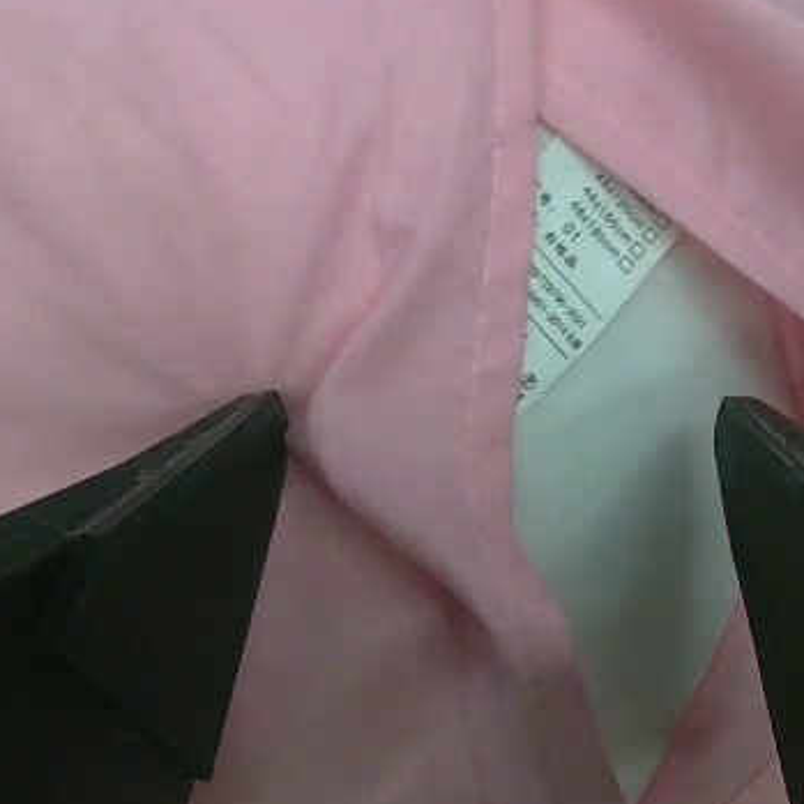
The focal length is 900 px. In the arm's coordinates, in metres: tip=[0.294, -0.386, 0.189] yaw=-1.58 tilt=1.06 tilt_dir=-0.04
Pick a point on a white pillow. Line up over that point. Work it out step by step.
White pillow: pixel (655, 420)
Spot straight below the gripper: (498, 414)
Error right in the image ~ 0.027 m
Error up in the image ~ -0.001 m
Image right, in the arm's axes = (cos(yaw), sin(yaw)) = (cos(-1.58), sin(-1.58)) = (-0.009, -1.000)
Image up, in the arm's axes = (-sin(yaw), cos(yaw)) = (1.000, -0.009)
Move = error right * image right + error up * image up = 0.027 * (-0.009, -1.000) + (-0.001) * (1.000, -0.009) = (-0.001, -0.027) m
Goal = tip + move = (0.294, -0.386) + (-0.001, -0.027) = (0.293, -0.413) m
Length of the move = sqrt((-0.001)**2 + (-0.027)**2) = 0.027 m
Already lined up (within 0.02 m)? 0.027 >= 0.02, so no
